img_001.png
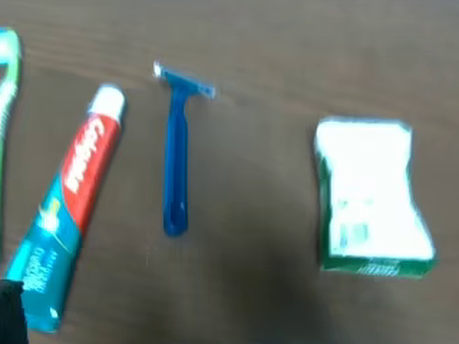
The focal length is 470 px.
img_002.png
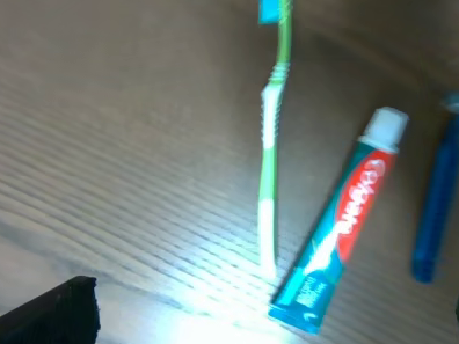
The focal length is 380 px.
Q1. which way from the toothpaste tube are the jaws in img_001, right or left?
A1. Right.

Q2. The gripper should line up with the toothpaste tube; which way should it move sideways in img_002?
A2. Right.

